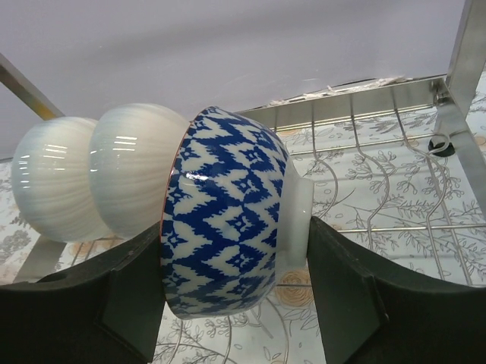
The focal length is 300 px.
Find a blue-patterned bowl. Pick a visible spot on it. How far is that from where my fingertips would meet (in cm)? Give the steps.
Where the fingertips would meet: at (240, 223), depth: about 14.9 cm
Blue-patterned bowl: at (224, 213), depth: about 11.8 cm
Forward = object depth - fingertip depth = 11.8 - 14.9 = -3.1 cm
Right of the fingertips: about -0.6 cm
Down from the fingertips: about -0.8 cm
Distance = sqrt(forward^2 + right^2 + down^2) = sqrt((-3.1)^2 + (-0.6)^2 + (-0.8)^2) = 3.3 cm
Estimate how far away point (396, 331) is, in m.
0.060
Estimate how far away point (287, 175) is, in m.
0.140
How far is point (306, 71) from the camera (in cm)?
40.1
